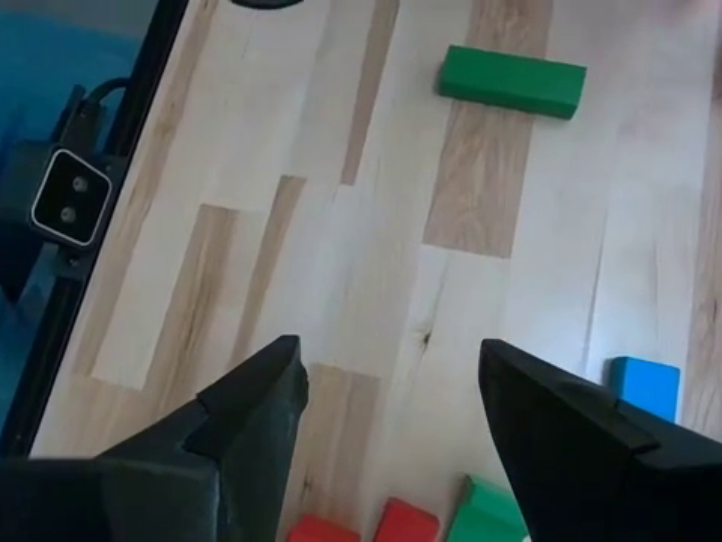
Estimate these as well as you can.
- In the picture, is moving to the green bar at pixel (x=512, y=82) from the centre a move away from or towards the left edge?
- away from
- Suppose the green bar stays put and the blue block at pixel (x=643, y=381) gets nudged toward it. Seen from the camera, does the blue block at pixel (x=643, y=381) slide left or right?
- left
